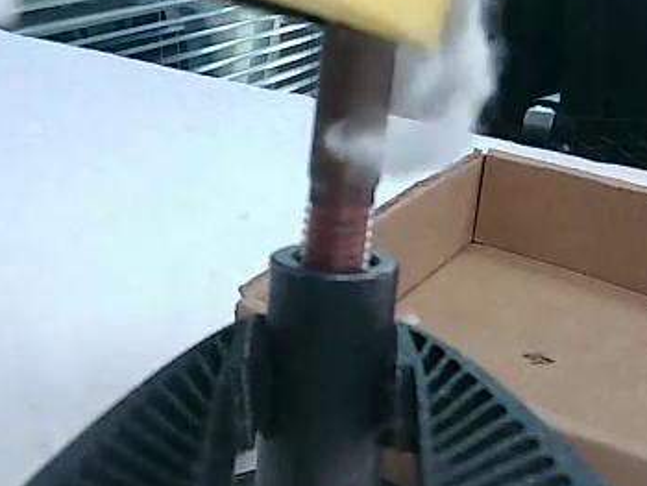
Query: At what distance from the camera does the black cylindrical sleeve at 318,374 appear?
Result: It's 0.126m away.
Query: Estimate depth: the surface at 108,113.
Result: Approximately 0.530m.
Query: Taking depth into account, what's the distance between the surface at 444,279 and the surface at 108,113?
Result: They're about 0.289m apart.
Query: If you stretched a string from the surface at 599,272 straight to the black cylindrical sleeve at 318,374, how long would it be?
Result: Close to 0.235m.
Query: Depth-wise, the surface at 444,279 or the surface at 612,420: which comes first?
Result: The surface at 612,420, by the look of it.
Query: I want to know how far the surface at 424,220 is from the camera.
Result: The camera is 0.317m from the surface at 424,220.
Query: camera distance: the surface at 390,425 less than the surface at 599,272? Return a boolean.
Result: True
